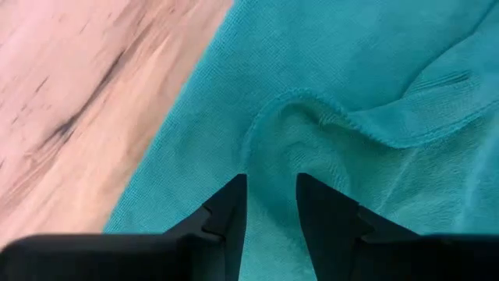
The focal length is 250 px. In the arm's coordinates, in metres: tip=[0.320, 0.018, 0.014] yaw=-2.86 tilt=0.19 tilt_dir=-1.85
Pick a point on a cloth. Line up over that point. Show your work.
Cloth: pixel (340, 90)
Going straight down, the gripper lands at: (270, 178)
Error right in the picture ≈ 0.031 m
Error up in the picture ≈ 0.040 m
Picture right, in the arm's axes = (cos(yaw), sin(yaw)) = (cos(-2.86), sin(-2.86)) = (-0.961, -0.278)
Picture up, in the arm's axes = (-sin(yaw), cos(yaw)) = (0.278, -0.961)
Move = error right * picture right + error up * picture up = 0.031 * (-0.961, -0.278) + 0.040 * (0.278, -0.961) = (-0.019, -0.047) m
Target = tip + move = (0.320, 0.018) + (-0.019, -0.047) = (0.301, -0.029) m
Distance to move = sqrt((-0.019)^2 + (-0.047)^2) = 0.051 m
Lined up already (within 0.02 m)? 0.051 >= 0.02, so no
